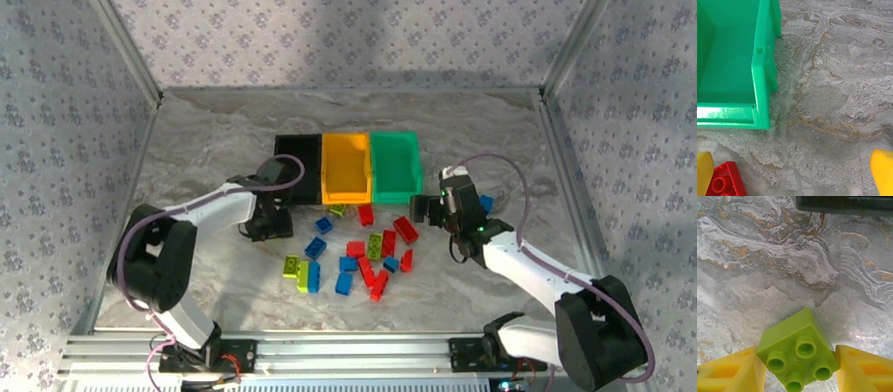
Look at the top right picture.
camera-to-green bin located at x=763, y=61 distance: 13.3 centimetres.
left or right from the fingertips to the red brick located at x=724, y=179: Left.
Cam view up-or-down from the gripper's centerline for the red brick located at x=724, y=179: Down.
L/R offset from the gripper to the green bin located at x=763, y=61: 2.3 centimetres to the left.
Wrist-cam up/down from the tool axis toward the green bin located at x=763, y=61: Up.
axial distance tip to the red brick located at x=724, y=179: 3.6 centimetres.
